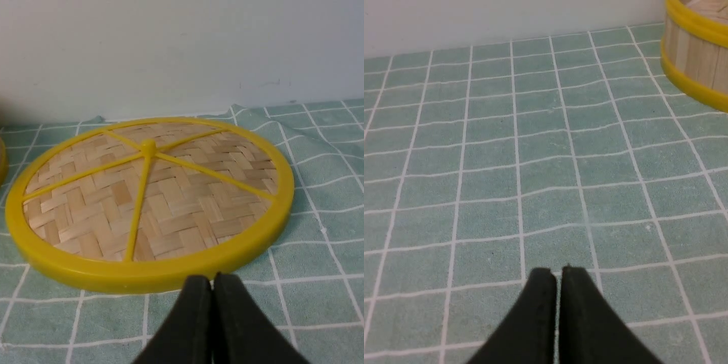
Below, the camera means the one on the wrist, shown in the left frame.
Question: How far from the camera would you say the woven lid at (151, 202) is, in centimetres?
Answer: About 36.8 cm.

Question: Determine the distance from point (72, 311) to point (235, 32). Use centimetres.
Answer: About 35.3 cm.

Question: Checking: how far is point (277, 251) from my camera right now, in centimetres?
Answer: About 34.6 cm.

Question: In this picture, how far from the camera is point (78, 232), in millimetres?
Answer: About 355 mm.

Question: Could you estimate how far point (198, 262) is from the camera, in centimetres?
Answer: About 32.2 cm.

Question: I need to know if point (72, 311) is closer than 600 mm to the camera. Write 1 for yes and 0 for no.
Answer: 1

